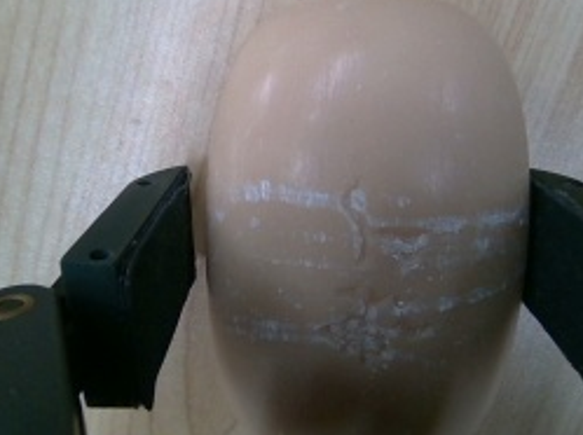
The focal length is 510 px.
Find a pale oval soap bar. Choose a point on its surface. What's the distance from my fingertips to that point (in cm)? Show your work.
Where the fingertips would meet: pixel (345, 203), depth ≈ 11.2 cm
Pale oval soap bar: pixel (366, 160), depth ≈ 7.0 cm
Ahead = object depth - fingertip depth = 7.0 - 11.2 = -4.2 cm
Right of the fingertips ≈ -0.1 cm
Down from the fingertips ≈ -0.7 cm
Straight-line distance = sqrt(ahead^2 + right^2 + down^2) = sqrt((-4.2)^2 + (-0.1)^2 + (-0.7)^2) = 4.3 cm
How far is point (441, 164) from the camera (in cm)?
7.1
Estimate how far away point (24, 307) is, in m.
0.067
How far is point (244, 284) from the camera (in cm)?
7.5
